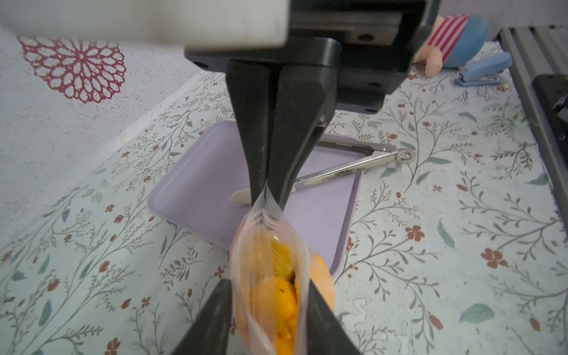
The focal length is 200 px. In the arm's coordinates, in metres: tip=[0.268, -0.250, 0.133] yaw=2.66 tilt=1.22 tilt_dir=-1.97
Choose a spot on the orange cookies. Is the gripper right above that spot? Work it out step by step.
Orange cookies: pixel (281, 301)
Spot straight below the gripper: (270, 288)
Gap right in the image ≈ 0.007 m
Gap up in the image ≈ -0.007 m
Image right, in the arm's axes = (cos(yaw), sin(yaw)) = (cos(2.66), sin(2.66)) = (-0.886, 0.463)
Image up, in the arm's axes = (-sin(yaw), cos(yaw)) = (-0.463, -0.886)
Move = gap right × image right + gap up × image up = 0.007 × (-0.886, 0.463) + (-0.007) × (-0.463, -0.886) = (-0.003, 0.009) m
Target = tip + move = (0.268, -0.250) + (-0.003, 0.009) = (0.265, -0.241) m
Length of the move = √((-0.003)² + 0.009²) = 0.009 m
Lined up (within 0.02 m)? 0.009 < 0.02, so yes
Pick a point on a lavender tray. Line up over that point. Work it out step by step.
Lavender tray: pixel (200, 190)
Spot straight below the gripper: (270, 288)
Gap right in the image ≈ -0.142 m
Gap up in the image ≈ 0.171 m
Image right, in the arm's axes = (cos(yaw), sin(yaw)) = (cos(2.66), sin(2.66)) = (-0.886, 0.463)
Image up, in the arm's axes = (-sin(yaw), cos(yaw)) = (-0.463, -0.886)
Move = gap right × image right + gap up × image up = -0.142 × (-0.886, 0.463) + 0.171 × (-0.463, -0.886) = (0.047, -0.217) m
Target = tip + move = (0.268, -0.250) + (0.047, -0.217) = (0.315, -0.467) m
Length of the move = √(0.047² + (-0.217)²) = 0.222 m
Already lined up (within 0.02 m)? 0.222 ≥ 0.02, so no
